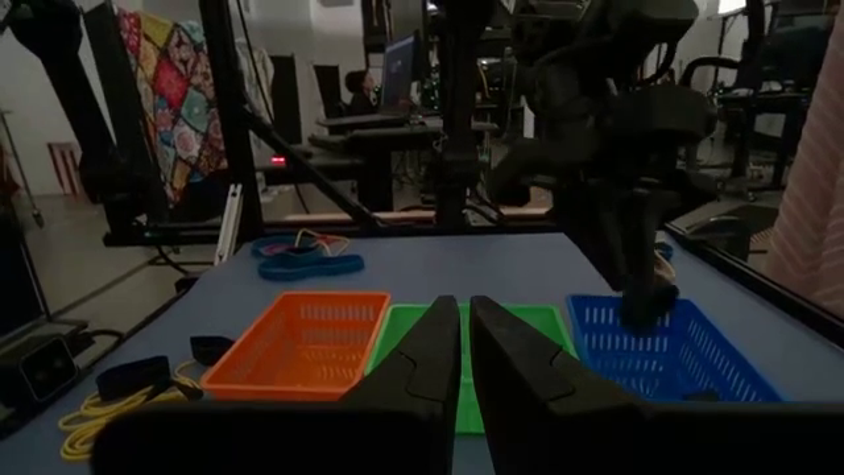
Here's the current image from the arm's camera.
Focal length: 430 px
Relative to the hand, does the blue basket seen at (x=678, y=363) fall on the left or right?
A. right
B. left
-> A
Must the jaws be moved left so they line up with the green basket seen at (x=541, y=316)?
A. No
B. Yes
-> A
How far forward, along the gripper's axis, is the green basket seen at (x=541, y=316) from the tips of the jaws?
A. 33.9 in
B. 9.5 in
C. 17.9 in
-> B
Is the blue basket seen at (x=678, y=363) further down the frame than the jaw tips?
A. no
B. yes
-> B
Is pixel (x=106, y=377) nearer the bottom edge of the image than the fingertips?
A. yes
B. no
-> A
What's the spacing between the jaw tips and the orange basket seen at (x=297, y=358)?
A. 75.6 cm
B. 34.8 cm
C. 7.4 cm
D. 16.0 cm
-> B
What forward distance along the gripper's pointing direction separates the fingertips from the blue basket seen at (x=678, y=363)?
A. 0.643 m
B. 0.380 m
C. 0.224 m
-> C
